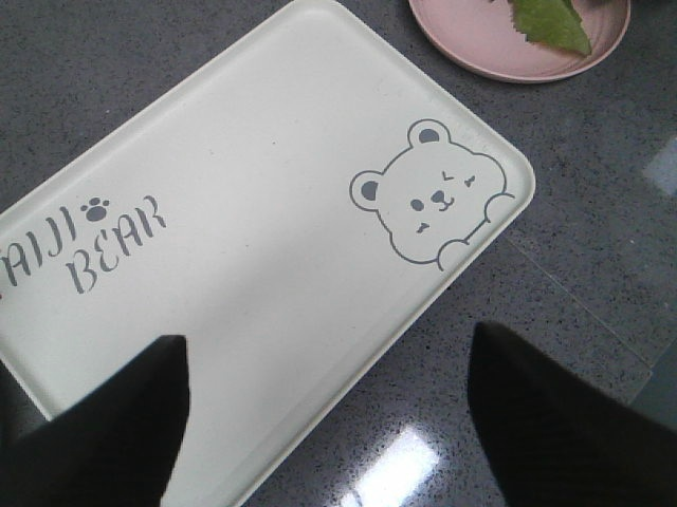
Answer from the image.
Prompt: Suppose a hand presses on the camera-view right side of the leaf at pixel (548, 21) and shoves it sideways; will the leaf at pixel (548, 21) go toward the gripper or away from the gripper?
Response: toward the gripper

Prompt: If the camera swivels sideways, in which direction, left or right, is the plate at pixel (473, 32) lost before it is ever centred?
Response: left

